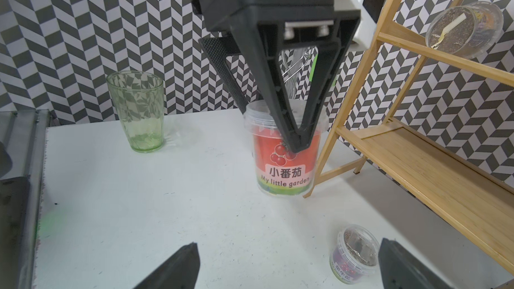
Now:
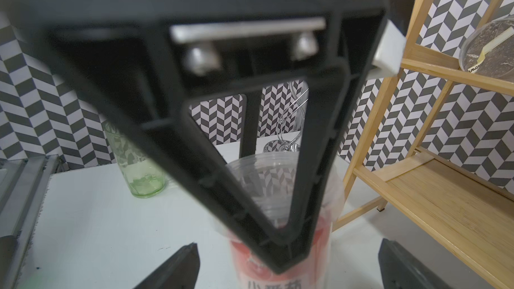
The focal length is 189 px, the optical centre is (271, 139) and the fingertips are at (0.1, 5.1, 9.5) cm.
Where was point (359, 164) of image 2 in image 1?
[341, 125]
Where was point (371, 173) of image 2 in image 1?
[350, 132]
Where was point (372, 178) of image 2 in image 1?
[351, 136]
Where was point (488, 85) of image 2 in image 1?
[443, 58]
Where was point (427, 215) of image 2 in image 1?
[388, 161]
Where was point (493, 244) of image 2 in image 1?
[433, 183]
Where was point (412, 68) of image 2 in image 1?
[388, 41]
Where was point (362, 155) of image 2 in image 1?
[344, 117]
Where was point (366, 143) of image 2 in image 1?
[347, 106]
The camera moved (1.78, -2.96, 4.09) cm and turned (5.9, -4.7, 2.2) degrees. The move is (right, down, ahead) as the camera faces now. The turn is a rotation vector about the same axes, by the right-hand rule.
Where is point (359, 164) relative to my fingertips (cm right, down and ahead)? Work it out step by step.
Match in image 1: (341, 125)
Lens distortion: small, but non-square pixels can throw off triangulation
Depth: about 26.3 cm
Right of the camera: about 12.2 cm
Down from the camera: about 3.2 cm
Offset = (right, down, depth) - fingertips = (12.2, 3.2, 26.3) - (0.1, 5.1, 9.5) = (12.1, -1.9, 16.8) cm
If I closed now, would that point be between the fingertips? no
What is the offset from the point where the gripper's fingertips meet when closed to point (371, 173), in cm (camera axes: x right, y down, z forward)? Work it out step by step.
Match in image 1: (350, 132)
Lens distortion: small, but non-square pixels can throw off triangulation
Depth: about 25.0 cm
Right of the camera: about 13.1 cm
Down from the camera: about 4.1 cm
Offset = (right, down, depth) - fingertips = (13.1, 4.1, 25.0) - (0.1, 5.1, 9.5) = (13.0, -1.0, 15.5) cm
If I closed now, would that point be between the fingertips? no
